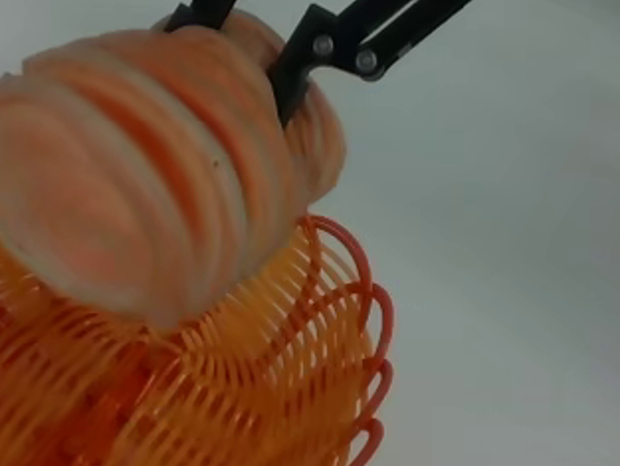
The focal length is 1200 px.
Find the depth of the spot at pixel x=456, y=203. 18.2 in
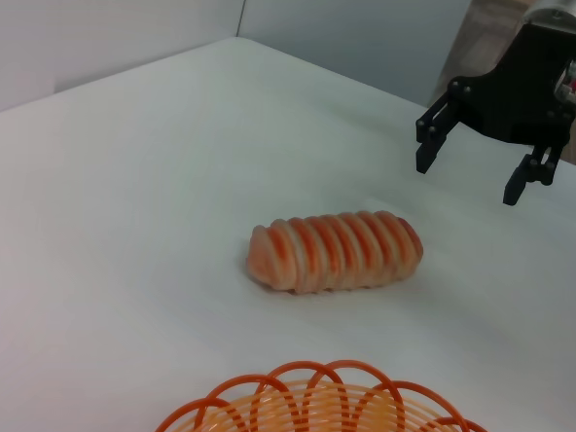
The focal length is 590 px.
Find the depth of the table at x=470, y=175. 25.6 in
